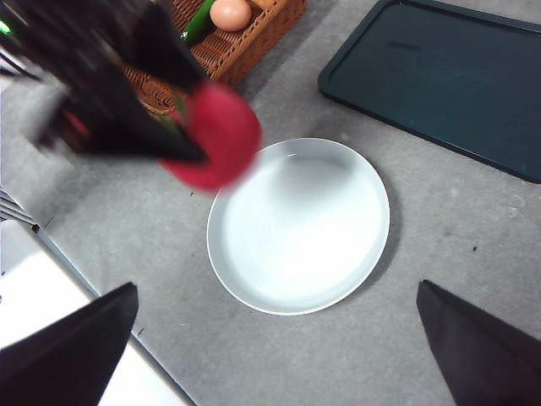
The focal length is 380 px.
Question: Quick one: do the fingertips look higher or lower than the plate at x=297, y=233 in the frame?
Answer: Lower.

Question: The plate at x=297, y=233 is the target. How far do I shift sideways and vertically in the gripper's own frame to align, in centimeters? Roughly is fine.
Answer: Right: 2 centimetres, down: 9 centimetres.

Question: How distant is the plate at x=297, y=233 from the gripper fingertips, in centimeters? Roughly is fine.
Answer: Approximately 26 centimetres.

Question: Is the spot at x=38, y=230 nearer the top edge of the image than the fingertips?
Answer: Yes.

